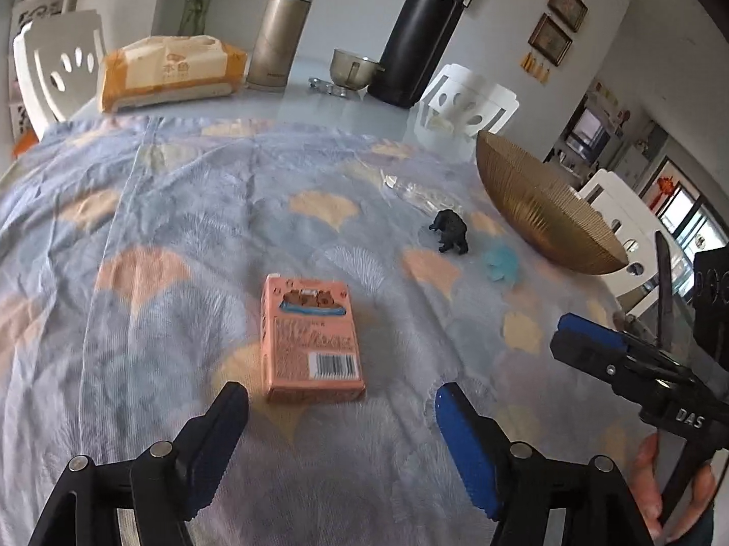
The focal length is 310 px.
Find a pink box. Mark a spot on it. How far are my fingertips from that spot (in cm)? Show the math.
Where the fingertips would meet: at (337, 386), depth ≈ 13.1 cm
Pink box: at (312, 341), depth ≈ 13.0 cm
Forward = object depth - fingertip depth = 13.0 - 13.1 = -0.1 cm
Right of the fingertips ≈ -1.1 cm
Down from the fingertips ≈ -1.9 cm
Distance = √(forward² + right² + down²) = √((-0.1)² + (-1.1)² + (-1.9)²) = 2.2 cm
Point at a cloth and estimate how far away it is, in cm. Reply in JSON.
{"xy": [88, 270], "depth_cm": 12.9}
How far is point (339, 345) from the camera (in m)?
0.13
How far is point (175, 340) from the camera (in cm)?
12.5
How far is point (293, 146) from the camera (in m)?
0.28
